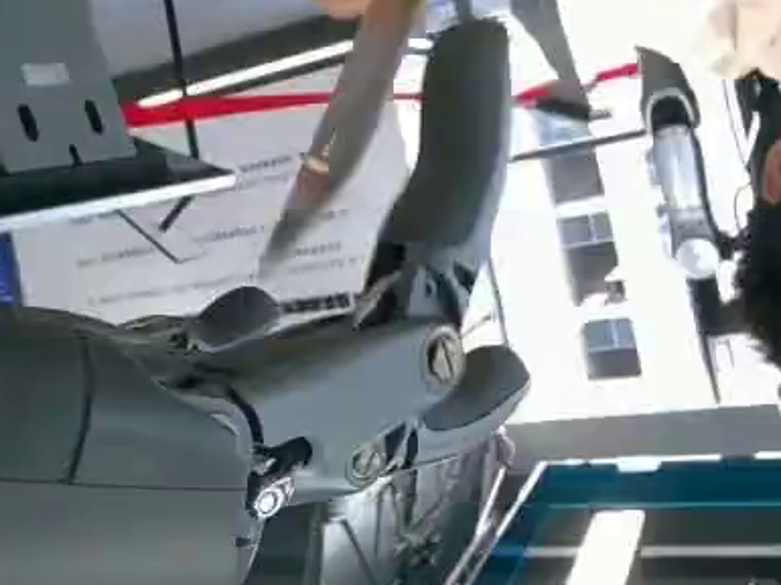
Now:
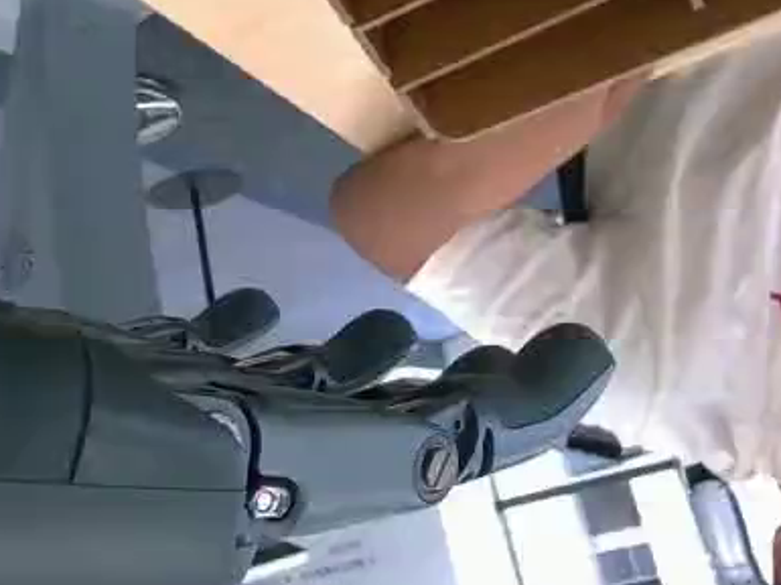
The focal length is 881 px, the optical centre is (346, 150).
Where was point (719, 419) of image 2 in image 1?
[732, 3]
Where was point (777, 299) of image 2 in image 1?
out of view
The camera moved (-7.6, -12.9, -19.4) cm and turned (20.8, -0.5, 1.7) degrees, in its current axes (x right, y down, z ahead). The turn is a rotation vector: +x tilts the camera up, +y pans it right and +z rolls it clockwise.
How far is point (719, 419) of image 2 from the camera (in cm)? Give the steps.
In image 1: (732, 3)
Lens distortion: small
Without the rotation = (732, 3) rotated by (-20.8, 0.5, -1.7) degrees = (743, 315)
Shift in y = 315 - 419 = -104 px
Pixels from centre = 315 - 150 = 165 px
Depth = (focal length * move down - pixels from centre * move ahead) / shift = (881 * (-12.9) - 165 * (-19.4)) / (-104) = (-11364.9 - (-3201)) / (-104) = -8163.9 / (-104) = 78.5 cm
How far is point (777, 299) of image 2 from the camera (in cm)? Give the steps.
In image 1: out of view, so can't triangulate
Estimated depth: about 78.0 cm
